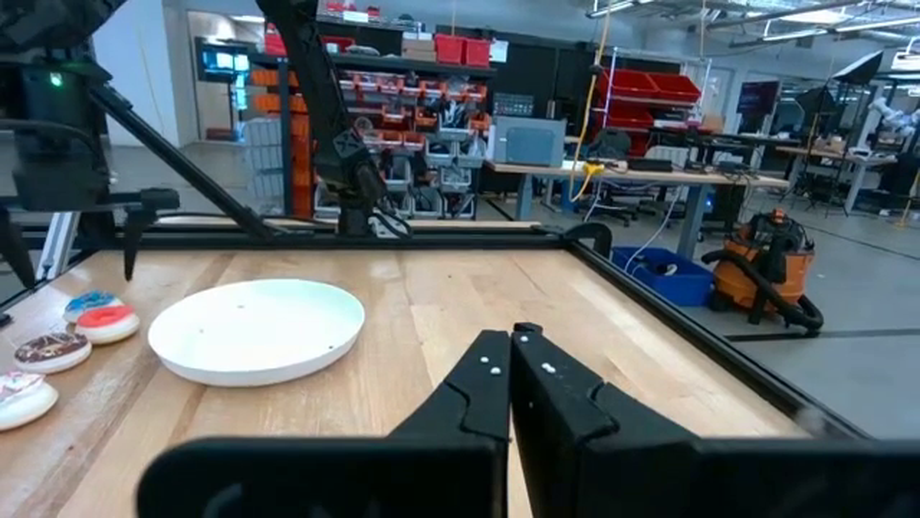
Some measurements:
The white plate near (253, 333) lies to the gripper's left.
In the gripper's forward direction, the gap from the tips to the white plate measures 0.308 metres.
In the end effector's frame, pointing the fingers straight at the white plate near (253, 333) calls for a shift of 0.217 metres to the left and 0.174 metres down.
